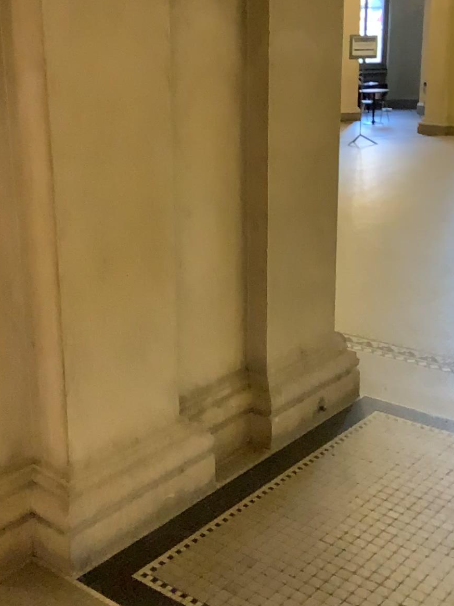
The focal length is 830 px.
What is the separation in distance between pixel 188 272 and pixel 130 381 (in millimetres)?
492

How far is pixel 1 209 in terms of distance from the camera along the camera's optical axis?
2435mm

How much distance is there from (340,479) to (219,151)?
1320mm

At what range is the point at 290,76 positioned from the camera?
10.6ft

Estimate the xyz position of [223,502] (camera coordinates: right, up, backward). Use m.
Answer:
(-0.01, -0.72, -3.02)

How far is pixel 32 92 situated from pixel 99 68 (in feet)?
0.72

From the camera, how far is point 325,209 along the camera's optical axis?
361 centimetres

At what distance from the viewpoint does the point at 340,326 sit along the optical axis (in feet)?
16.0

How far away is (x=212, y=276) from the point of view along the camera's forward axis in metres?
3.20

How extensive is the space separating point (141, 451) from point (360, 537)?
2.56 feet

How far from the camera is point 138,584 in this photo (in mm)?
2553

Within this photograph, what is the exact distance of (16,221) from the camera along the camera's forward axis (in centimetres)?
247

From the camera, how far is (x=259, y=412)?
3.43 metres

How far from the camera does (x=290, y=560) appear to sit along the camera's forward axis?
8.77 feet

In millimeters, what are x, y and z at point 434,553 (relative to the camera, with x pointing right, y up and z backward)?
(662, -797, -2721)

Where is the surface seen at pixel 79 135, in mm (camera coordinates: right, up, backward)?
(-439, 499, -2428)

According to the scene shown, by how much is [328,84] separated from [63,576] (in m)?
2.17
